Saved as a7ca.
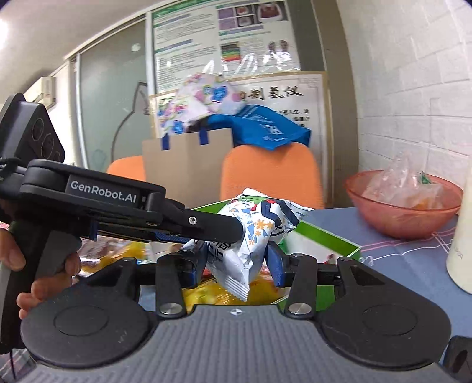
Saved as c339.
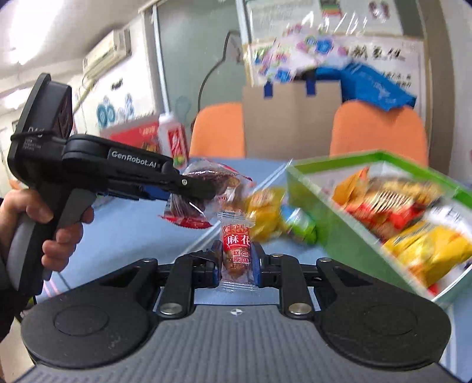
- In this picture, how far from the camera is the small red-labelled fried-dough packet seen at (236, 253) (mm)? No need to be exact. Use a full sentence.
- Along the camera's viewing axis, the small red-labelled fried-dough packet seen at (236, 253) is 128 millimeters out.
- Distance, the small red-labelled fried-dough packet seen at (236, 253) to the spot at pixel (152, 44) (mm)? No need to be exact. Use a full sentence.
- Between the small red-labelled fried-dough packet seen at (236, 253) and the spot at pixel (152, 44), the distance is 1716 millimeters.
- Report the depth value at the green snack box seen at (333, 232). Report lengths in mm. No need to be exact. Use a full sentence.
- As far as I can tell, the green snack box seen at (333, 232) is 204 millimeters from the camera.
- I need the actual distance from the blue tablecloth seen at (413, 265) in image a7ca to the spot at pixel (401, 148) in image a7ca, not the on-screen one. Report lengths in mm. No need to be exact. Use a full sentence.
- The 3D distance between the blue tablecloth seen at (413, 265) in image a7ca and the spot at pixel (401, 148) in image a7ca comes to 443 millimeters.
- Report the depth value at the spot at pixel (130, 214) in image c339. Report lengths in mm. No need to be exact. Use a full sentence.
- The distance from the camera to the spot at pixel (130, 214) in image c339 comes out to 380 millimeters.
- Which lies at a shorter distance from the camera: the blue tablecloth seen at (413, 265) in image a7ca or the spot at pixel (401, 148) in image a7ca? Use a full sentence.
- For the blue tablecloth seen at (413, 265) in image a7ca versus the spot at pixel (401, 148) in image a7ca, closer to the camera is the blue tablecloth seen at (413, 265) in image a7ca.
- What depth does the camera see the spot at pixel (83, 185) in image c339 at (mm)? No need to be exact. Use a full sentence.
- In camera coordinates, the spot at pixel (83, 185) in image c339 has a depth of 137 millimeters.
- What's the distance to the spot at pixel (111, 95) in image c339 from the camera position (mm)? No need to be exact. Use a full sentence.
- The estimated depth of the spot at pixel (111, 95) in image c339 from the camera is 1738 millimeters.
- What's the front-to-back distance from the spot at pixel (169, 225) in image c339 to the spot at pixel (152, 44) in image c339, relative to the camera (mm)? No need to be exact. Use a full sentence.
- The spot at pixel (152, 44) in image c339 sits deeper in the scene than the spot at pixel (169, 225) in image c339, by 923 millimeters.
